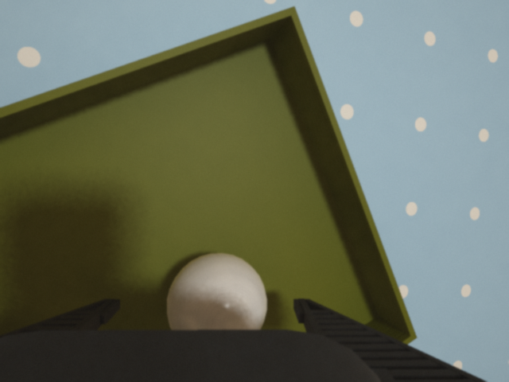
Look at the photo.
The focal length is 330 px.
1. how much to nudge the hand left or right for the tray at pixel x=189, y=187
Left 1 centimetre.
2. distance left right from fingers to the spot at pixel x=259, y=169?
Right 2 centimetres.
3. where's the ball from the tool tip, lateral vertical and depth
Right 1 centimetre / up 1 centimetre / back 2 centimetres.
4. Would the jaws have to travel up or down in the wrist-cam image to be aimed directly at the tray?
Up.
5. Tool tip moves 5.1 centimetres along its heading. Still short of the spot at pixel x=259, y=169 afterwards?
No.
6. how far to strafe and how far to raise or lower to aim at the spot at pixel x=190, y=97
Left 1 centimetre / up 9 centimetres.
7. Before grasping, in my camera's picture, do I need to go up or down to point straight at the spot at pixel x=259, y=169?
Up.
